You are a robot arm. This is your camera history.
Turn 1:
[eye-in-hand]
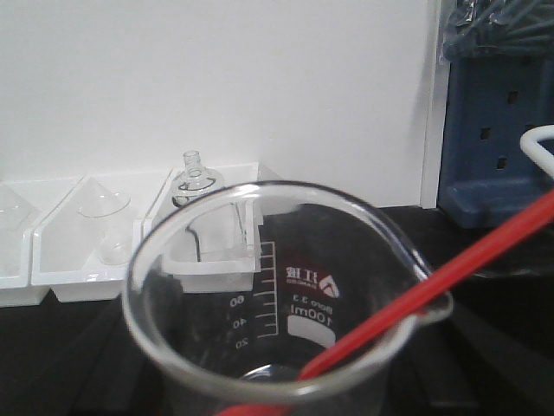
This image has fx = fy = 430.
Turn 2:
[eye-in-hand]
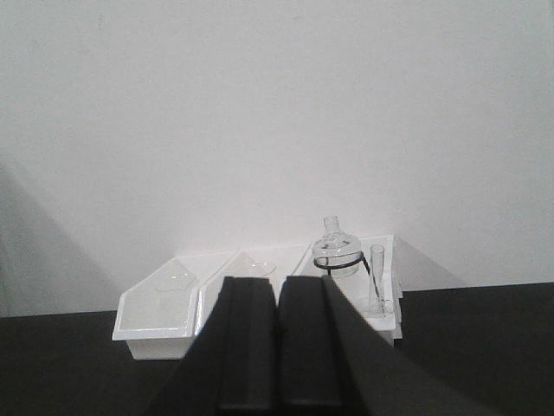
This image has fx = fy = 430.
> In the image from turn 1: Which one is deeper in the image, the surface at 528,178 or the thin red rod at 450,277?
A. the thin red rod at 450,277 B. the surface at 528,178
B
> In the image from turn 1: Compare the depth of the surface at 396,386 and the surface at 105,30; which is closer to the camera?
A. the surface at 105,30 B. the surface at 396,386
B
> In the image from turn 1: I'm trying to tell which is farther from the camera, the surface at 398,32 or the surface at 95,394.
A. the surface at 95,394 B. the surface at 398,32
B
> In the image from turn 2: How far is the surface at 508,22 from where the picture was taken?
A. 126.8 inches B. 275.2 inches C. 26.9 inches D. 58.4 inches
C
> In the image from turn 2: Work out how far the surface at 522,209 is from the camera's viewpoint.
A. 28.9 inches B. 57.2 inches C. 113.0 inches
A
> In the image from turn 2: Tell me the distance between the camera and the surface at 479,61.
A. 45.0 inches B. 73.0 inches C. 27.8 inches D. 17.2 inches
C
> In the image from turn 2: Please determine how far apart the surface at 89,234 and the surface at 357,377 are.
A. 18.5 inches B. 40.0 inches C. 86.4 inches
B
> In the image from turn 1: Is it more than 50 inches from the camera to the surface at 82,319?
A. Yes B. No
B
